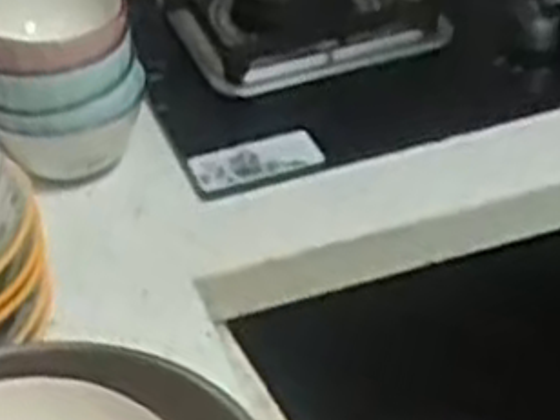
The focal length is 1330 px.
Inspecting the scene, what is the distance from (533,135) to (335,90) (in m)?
0.181

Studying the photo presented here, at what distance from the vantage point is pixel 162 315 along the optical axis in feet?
2.872

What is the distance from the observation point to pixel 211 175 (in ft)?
3.288

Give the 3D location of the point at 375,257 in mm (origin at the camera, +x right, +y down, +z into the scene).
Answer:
(69, 34, 976)

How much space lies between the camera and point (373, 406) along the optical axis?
1.582 metres

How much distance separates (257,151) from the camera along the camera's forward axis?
3.310ft

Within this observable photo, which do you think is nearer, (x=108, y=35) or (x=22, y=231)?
(x=22, y=231)

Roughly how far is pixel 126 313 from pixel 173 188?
0.473 feet

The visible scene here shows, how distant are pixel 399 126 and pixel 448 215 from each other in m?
0.191

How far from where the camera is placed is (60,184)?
0.968 metres

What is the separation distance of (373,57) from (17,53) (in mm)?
332

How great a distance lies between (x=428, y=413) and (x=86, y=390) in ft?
3.227

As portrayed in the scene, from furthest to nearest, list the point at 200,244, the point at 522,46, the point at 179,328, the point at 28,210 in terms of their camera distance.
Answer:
the point at 522,46 → the point at 200,244 → the point at 179,328 → the point at 28,210

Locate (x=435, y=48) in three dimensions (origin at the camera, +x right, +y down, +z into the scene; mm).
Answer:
(129, -135, 1122)

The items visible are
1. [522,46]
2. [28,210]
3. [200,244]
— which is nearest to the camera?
[28,210]

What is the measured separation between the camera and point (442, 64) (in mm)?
1120

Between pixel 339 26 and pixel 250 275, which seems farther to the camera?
pixel 339 26

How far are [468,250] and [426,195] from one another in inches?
2.24

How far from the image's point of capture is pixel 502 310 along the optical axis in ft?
5.490

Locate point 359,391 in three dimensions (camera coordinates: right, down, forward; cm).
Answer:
(9.1, 21.1, 157.0)

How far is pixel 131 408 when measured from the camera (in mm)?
663

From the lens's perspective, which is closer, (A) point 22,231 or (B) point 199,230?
(A) point 22,231

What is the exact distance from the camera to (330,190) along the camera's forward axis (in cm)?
98.7
